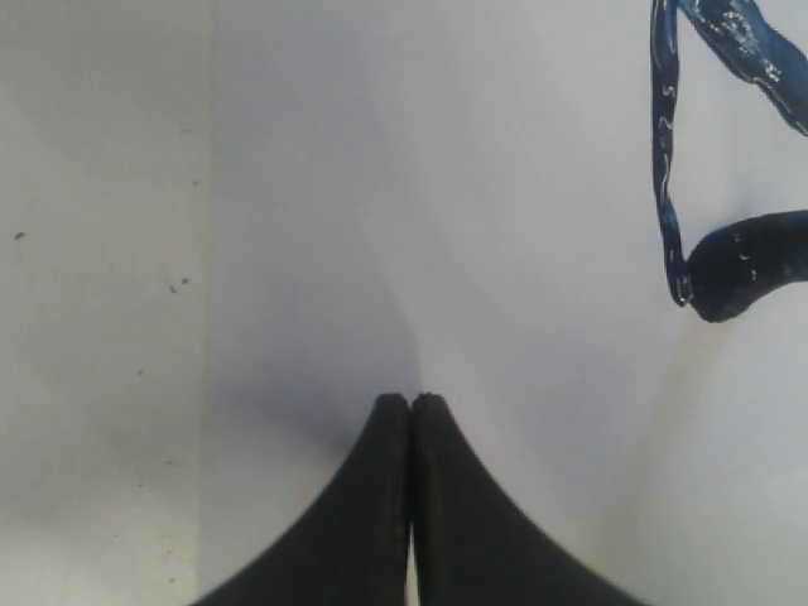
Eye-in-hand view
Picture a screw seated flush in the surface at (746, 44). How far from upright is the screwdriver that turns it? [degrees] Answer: 1
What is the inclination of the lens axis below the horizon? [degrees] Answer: 62
